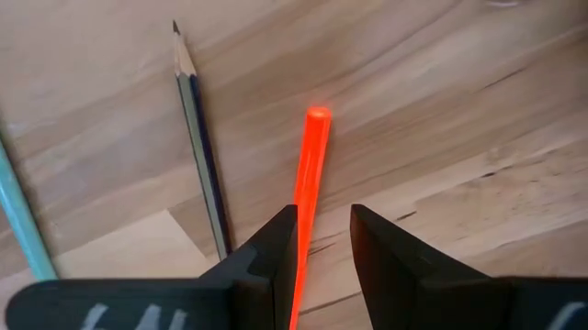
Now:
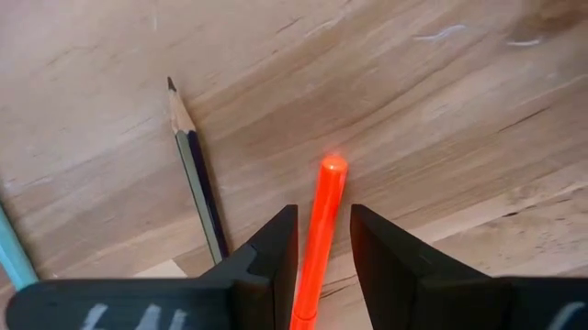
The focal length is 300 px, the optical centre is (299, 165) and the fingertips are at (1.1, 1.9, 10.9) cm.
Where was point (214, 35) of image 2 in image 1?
out of view
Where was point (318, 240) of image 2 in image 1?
[307, 191]
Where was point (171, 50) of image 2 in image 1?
out of view
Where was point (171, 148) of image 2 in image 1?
[172, 93]
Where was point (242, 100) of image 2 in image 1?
[242, 48]
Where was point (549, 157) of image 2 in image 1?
[525, 118]
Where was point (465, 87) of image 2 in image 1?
[449, 45]
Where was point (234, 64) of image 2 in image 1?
[236, 12]
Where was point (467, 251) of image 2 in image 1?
[447, 211]
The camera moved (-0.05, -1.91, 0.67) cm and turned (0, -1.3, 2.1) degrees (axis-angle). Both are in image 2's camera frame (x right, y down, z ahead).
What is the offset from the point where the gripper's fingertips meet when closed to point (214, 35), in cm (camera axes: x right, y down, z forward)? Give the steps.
Same point in image 1: out of view, so can't triangulate
Estimated depth ≈ 9.1 cm
Right of the camera = (x − centre x) × depth / focal length = (214 − 299) × 9.1 / 300 = -2.6 cm
Down from the camera = (y − centre y) × depth / focal length = (35 − 165) × 9.1 / 300 = -3.9 cm
Offset = (right, down, depth) − fingertips = (-2.6, -3.9, 9.1) − (1.1, 1.9, 10.9) = (-3.7, -5.8, -1.8) cm
Between the fingers? no
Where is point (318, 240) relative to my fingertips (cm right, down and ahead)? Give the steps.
Same point in image 1: (307, 191)
Lens distortion: small
Corrected for the turn = (307, 191) rotated by (0, 1.3, -2.1) degrees = (315, 191)
Shift in y = 191 − 240 = -49 px
Pixels from centre = 191 − 165 = 26 px
Depth = (focal length × move down − pixels from centre × move ahead) / shift = (300 × (-1.91) − 26 × 0.67) / (-49) = (-573 − 17.42) / (-49) = -590.42 / (-49) = 12.0 cm
Right of the camera = (x − centre x) × depth / focal length = (318 − 299) × 12.0 / 300 = 0.8 cm
Down from the camera = (y − centre y) × depth / focal length = (240 − 165) × 12.0 / 300 = 3.0 cm
Offset = (right, down, depth) − fingertips = (0.8, 3.0, 12.0) − (1.1, 1.9, 10.9) = (-0.3, 1.1, 1.1) cm
Between the fingers? maybe
